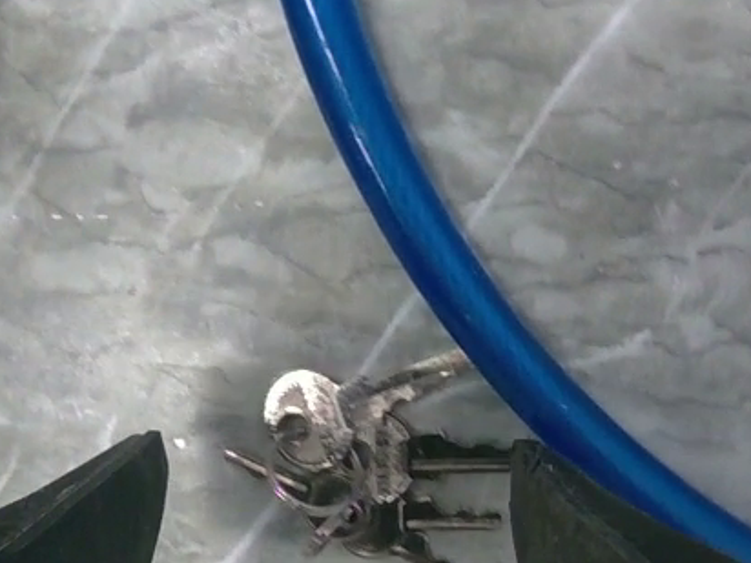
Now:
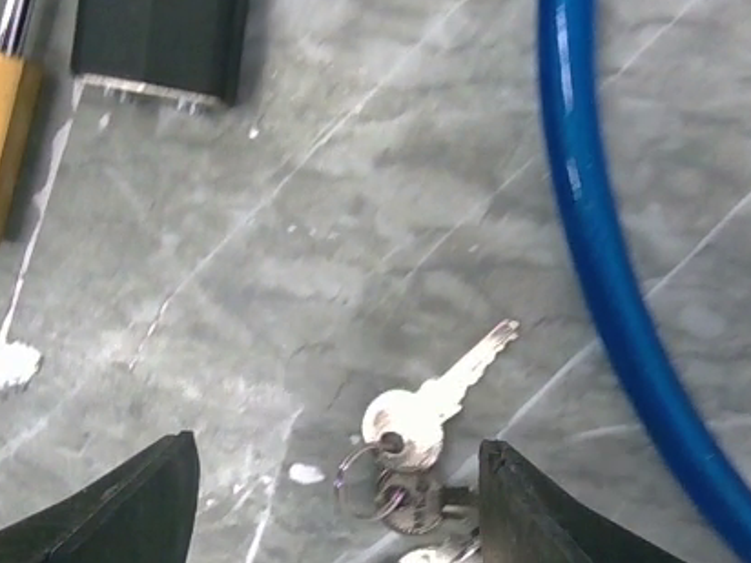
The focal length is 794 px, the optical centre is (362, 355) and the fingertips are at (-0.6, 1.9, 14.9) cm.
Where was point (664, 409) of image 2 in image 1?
[507, 357]
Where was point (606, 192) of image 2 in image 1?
[389, 110]
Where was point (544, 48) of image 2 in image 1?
out of view
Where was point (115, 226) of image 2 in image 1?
out of view
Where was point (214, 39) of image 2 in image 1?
out of view
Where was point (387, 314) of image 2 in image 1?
[181, 296]
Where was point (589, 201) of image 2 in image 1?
[370, 126]
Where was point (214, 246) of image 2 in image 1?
out of view
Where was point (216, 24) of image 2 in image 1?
out of view
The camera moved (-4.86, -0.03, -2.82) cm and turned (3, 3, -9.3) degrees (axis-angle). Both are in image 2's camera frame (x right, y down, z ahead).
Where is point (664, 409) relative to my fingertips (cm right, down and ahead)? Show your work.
In image 1: (507, 357)
Lens distortion: small
Without the rotation = (507, 357) rotated by (-3, -3, 9.3) degrees = (459, 418)
Shift in x = 459 − 664 = -205 px
Pixels from centre = 459 − 362 = 97 px
Depth = (focal length × move right − pixels from centre × move ahead) ÷ shift = (794 × (-4.86) − 97 × (-2.82)) ÷ (-205) = (-3858.84 − (-273.54)) ÷ (-205) = -3585.3 ÷ (-205) = 17.5 cm
Right of the camera = (x − centre x) × depth ÷ focal length = (664 − 362) × 17.5 ÷ 794 = 6.7 cm
Down from the camera = (y − centre y) × depth ÷ focal length = (409 − 355) × 17.5 ÷ 794 = 1.2 cm
From the fingertips = (right, down, depth) − fingertips = (6.7, 1.2, 17.5) − (-0.6, 1.9, 14.9) = (7.3, -0.7, 2.6) cm
Between the fingers? no
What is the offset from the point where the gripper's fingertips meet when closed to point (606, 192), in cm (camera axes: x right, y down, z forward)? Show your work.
In image 1: (389, 110)
Lens distortion: small
Without the rotation = (389, 110) rotated by (-3, -3, 9.3) degrees = (383, 159)
Shift in x = 383 − 606 = -223 px
Pixels from centre = 383 − 362 = 21 px
Depth = (focal length × move right − pixels from centre × move ahead) ÷ shift = (794 × (-4.86) − 21 × (-2.82)) ÷ (-223) = (-3858.84 − (-59.22)) ÷ (-223) = -3799.62 ÷ (-223) = 17.0 cm
Right of the camera = (x − centre x) × depth ÷ focal length = (606 − 362) × 17.0 ÷ 794 = 5.2 cm
Down from the camera = (y − centre y) × depth ÷ focal length = (192 − 355) × 17.0 ÷ 794 = -3.5 cm
From the fingertips = (right, down, depth) − fingertips = (5.2, -3.5, 17.0) − (-0.6, 1.9, 14.9) = (5.8, -5.4, 2.1) cm
Between the fingers? no
